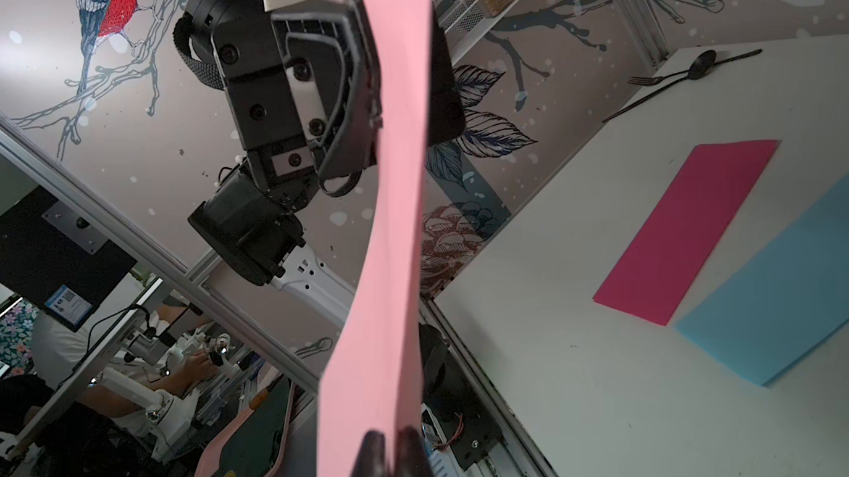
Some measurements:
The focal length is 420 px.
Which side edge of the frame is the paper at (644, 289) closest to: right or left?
right

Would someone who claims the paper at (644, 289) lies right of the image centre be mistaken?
no

